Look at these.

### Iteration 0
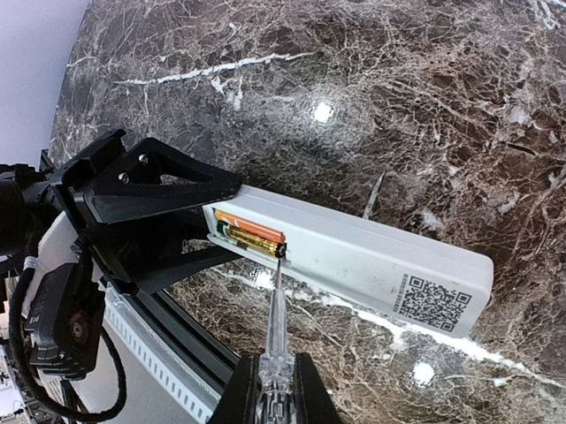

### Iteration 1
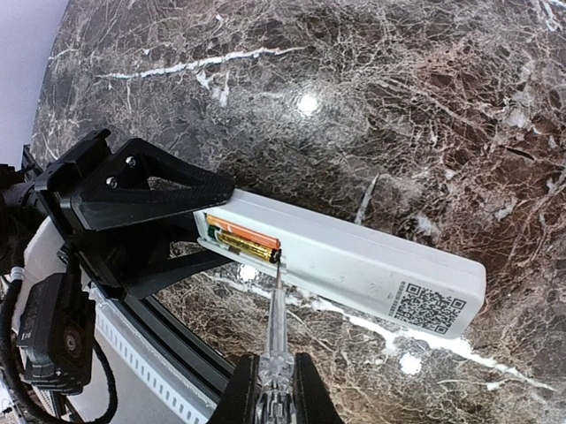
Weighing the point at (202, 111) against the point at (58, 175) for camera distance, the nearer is the point at (58, 175).

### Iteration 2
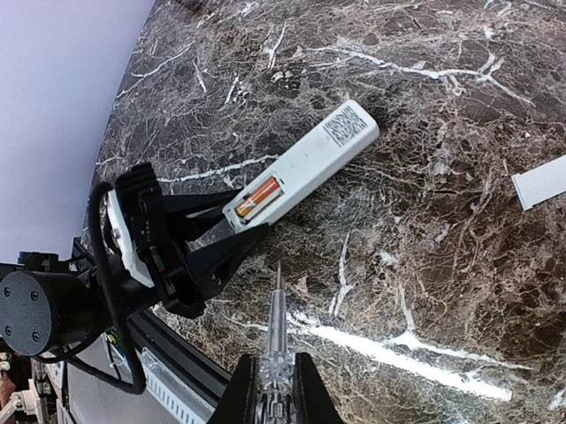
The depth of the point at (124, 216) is 157 millimetres.
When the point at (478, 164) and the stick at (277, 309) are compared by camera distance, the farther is the point at (478, 164).
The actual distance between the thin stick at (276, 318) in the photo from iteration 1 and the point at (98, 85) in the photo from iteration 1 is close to 348 millimetres.

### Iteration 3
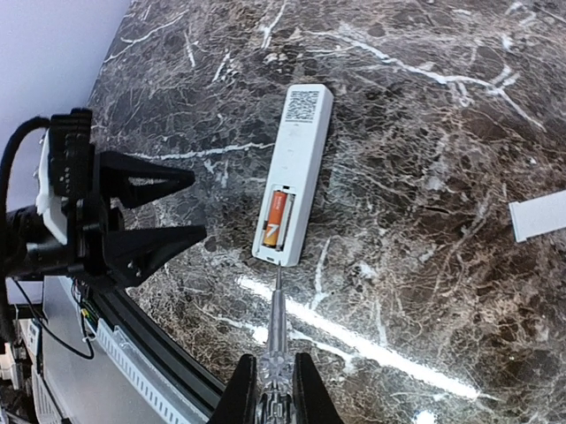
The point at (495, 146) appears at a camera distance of 171 millimetres.
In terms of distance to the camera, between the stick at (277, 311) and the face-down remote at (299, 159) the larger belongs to the face-down remote.
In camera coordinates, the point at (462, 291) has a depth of 175 millimetres.
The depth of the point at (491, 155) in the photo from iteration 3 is 172 millimetres.

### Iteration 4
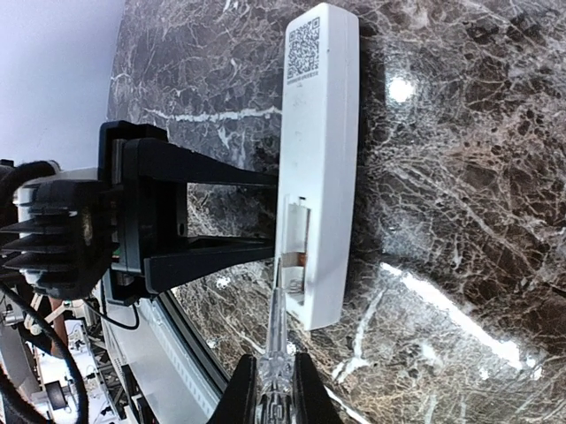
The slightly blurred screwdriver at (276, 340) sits 102 millimetres from the camera.
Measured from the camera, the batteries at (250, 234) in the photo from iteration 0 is 151 millimetres away.
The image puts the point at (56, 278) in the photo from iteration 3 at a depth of 552 millimetres.
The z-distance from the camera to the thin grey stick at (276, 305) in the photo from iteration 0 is 121 millimetres.
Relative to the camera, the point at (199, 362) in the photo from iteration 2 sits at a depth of 325 millimetres.
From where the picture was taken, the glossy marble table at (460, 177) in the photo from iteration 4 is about 102 millimetres away.
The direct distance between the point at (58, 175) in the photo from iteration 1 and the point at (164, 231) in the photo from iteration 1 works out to 78 millimetres.
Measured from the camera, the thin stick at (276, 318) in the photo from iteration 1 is 113 millimetres away.
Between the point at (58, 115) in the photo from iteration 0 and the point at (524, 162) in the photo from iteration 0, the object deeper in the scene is the point at (58, 115) in the photo from iteration 0.
